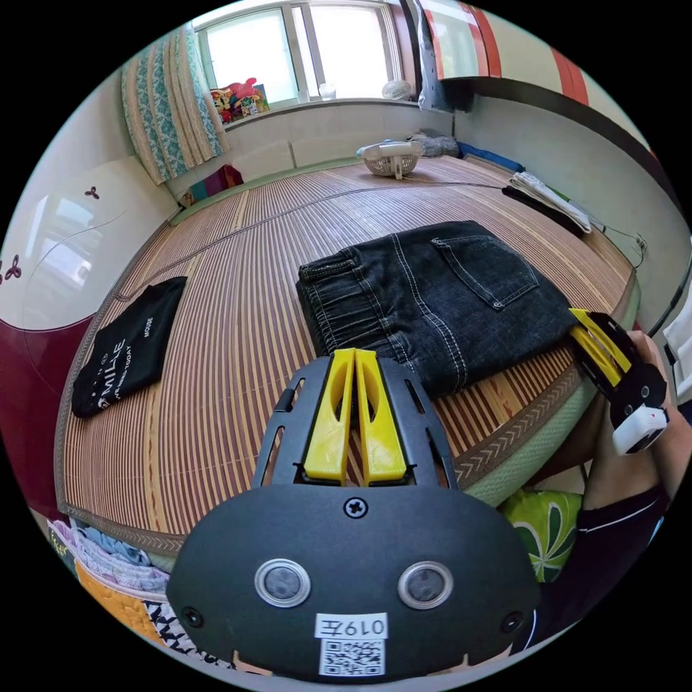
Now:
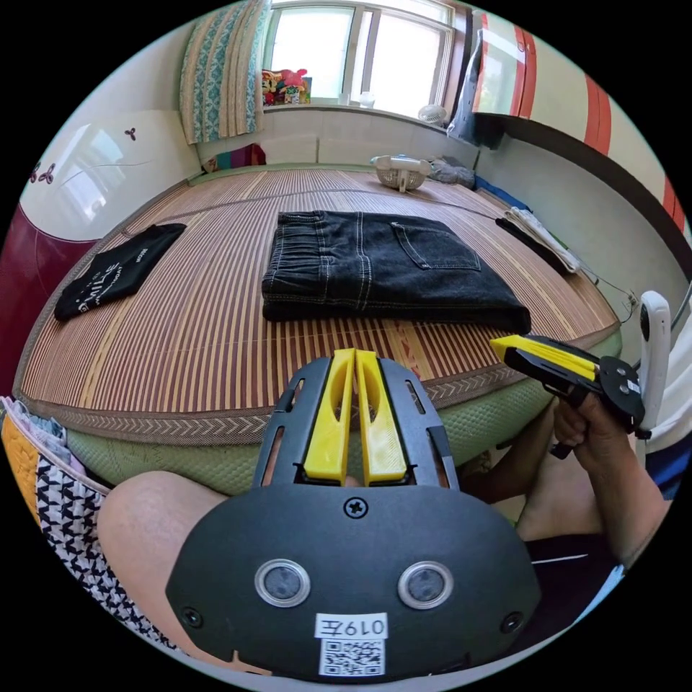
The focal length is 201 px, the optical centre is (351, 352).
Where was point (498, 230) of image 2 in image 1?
[510, 201]
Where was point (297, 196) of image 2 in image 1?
[298, 212]
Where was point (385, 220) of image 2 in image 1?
[424, 239]
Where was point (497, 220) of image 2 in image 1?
[504, 190]
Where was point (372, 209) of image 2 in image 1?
[388, 212]
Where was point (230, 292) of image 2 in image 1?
[284, 370]
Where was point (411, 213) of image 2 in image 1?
[429, 207]
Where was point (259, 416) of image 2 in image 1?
hidden
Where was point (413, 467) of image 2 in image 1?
on the gripper
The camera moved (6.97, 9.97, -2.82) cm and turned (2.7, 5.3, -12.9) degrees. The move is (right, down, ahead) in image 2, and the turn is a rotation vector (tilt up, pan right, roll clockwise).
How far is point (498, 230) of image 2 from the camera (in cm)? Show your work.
Same point in image 1: (510, 201)
Lens distortion: too large to triangulate
Depth by eye ≈ 62.9 cm
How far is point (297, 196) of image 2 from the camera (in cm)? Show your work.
Same point in image 1: (298, 212)
Lens distortion: too large to triangulate
Depth by eye ≈ 54.4 cm
